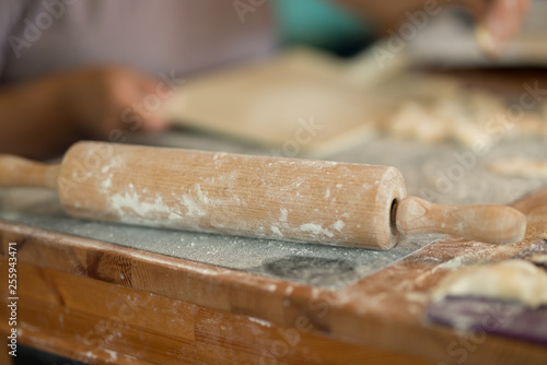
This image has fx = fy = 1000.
| deeper object, the wooden cutting board near (x=283, y=102) vs the rolling pin barrel | The wooden cutting board. |
| the rolling pin barrel breadth | 56 mm. |
| the rolling pin handle near (x=461, y=221) long side | 87 mm. |
| the rolling pin barrel near (x=232, y=195) distance from the wooden cutting board near (x=283, y=102) | 384 mm. |
